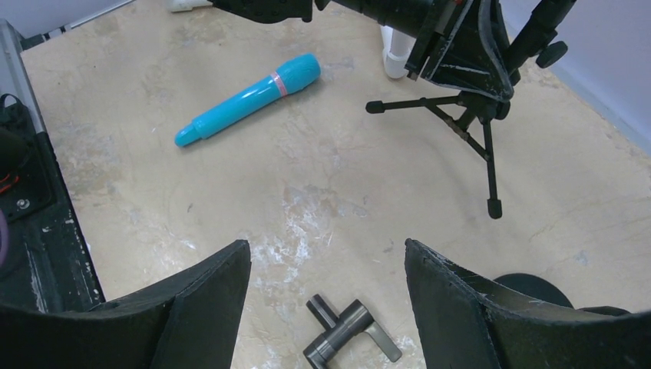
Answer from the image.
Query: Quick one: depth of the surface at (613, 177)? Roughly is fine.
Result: approx. 17 inches
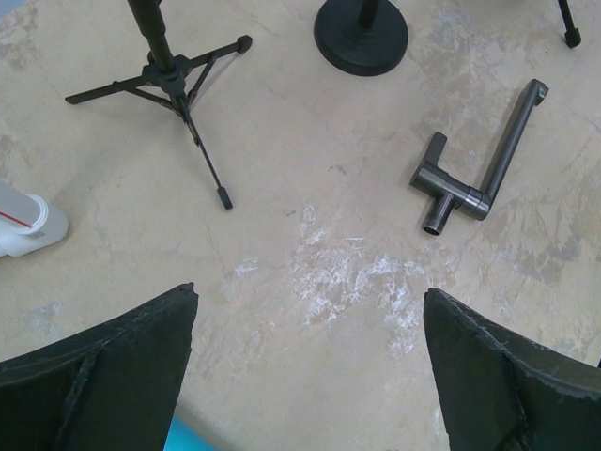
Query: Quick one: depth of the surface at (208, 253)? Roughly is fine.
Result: approx. 15 inches
